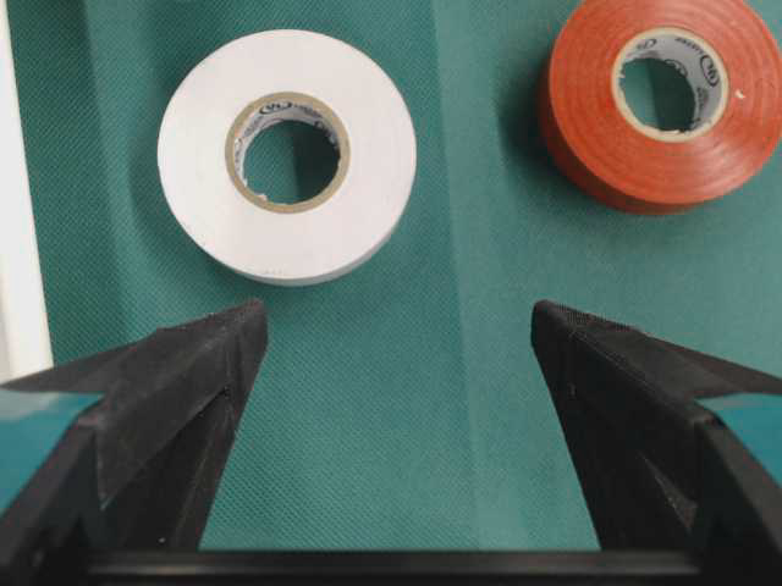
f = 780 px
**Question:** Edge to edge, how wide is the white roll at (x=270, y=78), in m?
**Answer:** 0.075 metres

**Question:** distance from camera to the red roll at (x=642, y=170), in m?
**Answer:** 0.231 metres

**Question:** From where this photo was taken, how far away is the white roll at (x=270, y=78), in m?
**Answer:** 0.230 metres

